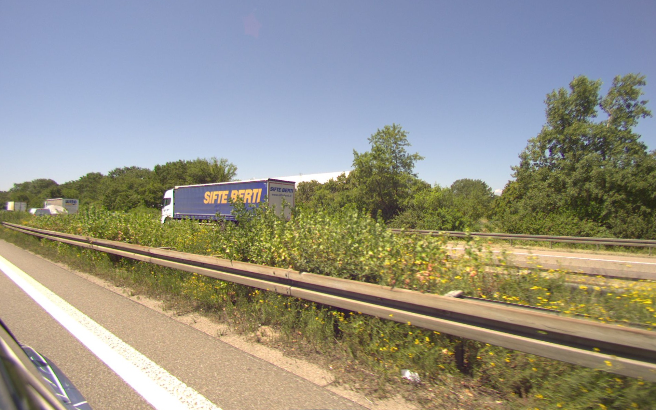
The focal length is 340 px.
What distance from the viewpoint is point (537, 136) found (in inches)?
905

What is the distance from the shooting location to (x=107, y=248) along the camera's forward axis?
8.39m

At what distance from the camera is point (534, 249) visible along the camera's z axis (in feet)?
60.3

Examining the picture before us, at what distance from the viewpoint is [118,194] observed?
69316mm

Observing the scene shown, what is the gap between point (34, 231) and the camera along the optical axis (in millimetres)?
14282

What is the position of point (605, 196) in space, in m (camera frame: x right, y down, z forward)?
(15.97, -0.40, 19.25)

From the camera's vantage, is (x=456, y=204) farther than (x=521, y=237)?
Yes

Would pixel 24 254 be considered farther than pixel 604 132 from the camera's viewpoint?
No

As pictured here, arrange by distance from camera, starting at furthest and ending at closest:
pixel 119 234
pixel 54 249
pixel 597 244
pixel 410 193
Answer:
pixel 410 193 > pixel 597 244 > pixel 54 249 > pixel 119 234

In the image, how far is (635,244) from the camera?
16240 millimetres

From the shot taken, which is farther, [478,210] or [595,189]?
[478,210]

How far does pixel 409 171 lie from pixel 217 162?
172ft

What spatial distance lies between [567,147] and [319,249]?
66.1ft

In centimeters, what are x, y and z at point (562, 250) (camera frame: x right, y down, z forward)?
(1242, 234, 1768)

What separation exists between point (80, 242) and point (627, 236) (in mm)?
24765

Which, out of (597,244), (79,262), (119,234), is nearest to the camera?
(119,234)

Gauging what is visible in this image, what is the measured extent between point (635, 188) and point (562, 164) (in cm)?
560

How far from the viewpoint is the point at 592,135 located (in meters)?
20.3

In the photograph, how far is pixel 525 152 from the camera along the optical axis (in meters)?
23.4

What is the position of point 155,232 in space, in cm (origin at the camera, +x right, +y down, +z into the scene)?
(-402, 68, 819)

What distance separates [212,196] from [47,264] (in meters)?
18.5

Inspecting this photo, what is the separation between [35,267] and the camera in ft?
29.3

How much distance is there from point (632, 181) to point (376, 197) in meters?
15.8
